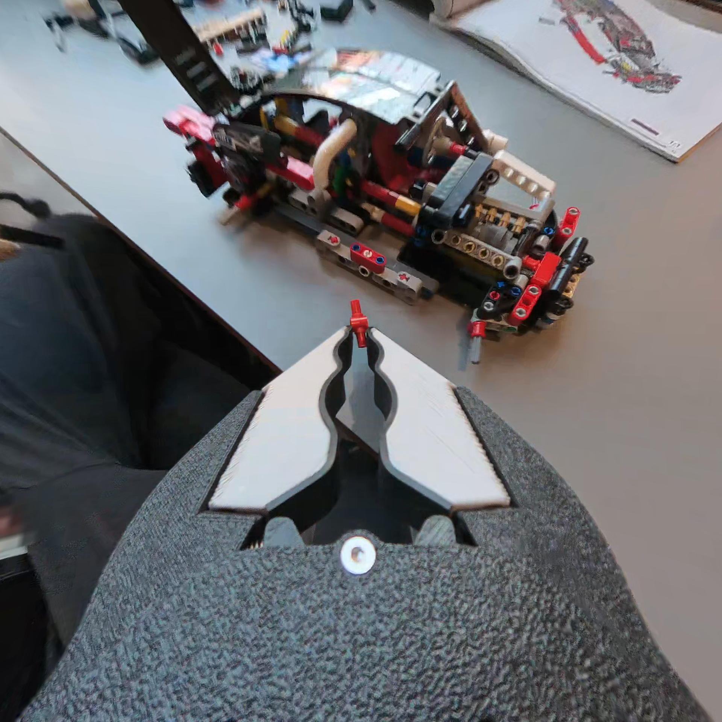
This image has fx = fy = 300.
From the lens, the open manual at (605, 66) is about 278 millimeters away.
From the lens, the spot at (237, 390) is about 424 millimeters away.
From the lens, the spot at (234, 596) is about 47 millimeters away.
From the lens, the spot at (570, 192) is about 222 millimeters away.
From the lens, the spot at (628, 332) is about 179 millimeters away.
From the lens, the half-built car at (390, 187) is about 193 millimeters away.
